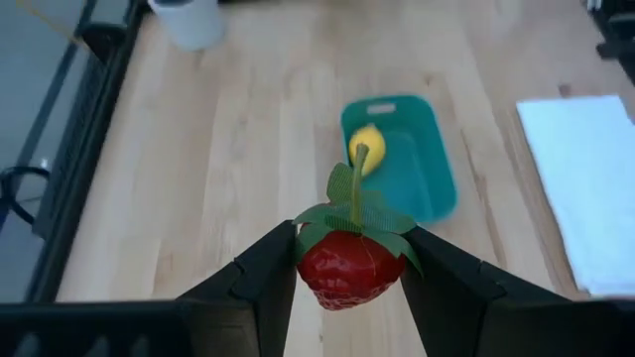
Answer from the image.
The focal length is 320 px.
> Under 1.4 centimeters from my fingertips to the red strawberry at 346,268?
No.
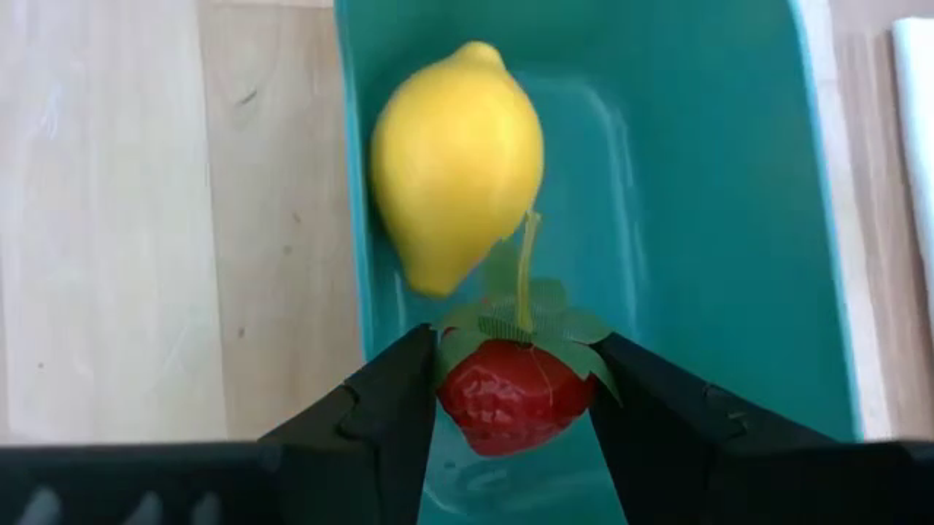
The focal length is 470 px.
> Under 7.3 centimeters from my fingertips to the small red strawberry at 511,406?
Yes.
